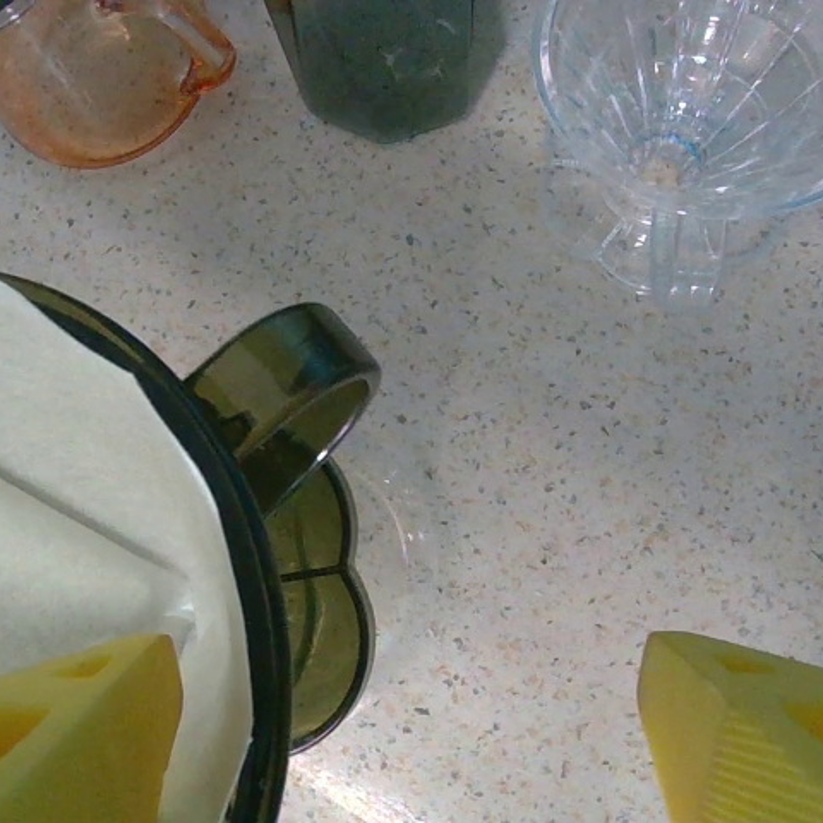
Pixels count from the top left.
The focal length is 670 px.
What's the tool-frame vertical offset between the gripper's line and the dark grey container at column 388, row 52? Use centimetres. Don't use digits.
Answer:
eight centimetres up
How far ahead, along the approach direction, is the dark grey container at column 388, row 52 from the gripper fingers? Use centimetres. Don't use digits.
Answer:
nineteen centimetres
